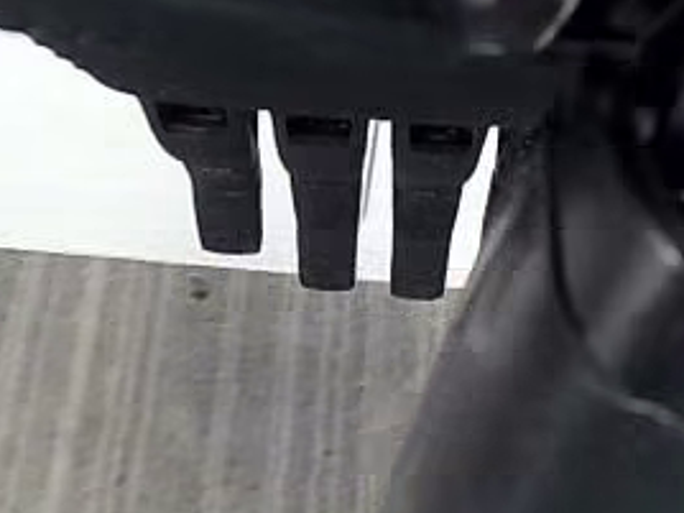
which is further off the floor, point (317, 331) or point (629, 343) point (629, 343)
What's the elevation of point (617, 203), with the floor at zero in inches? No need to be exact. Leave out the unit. 23
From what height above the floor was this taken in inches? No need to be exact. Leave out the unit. 25
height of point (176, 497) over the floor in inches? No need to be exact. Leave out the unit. 0
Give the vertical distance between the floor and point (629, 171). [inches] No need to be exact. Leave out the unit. 23
